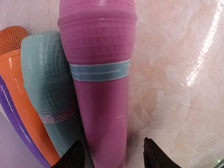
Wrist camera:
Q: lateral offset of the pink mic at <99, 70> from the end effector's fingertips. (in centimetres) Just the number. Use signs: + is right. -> -0.8
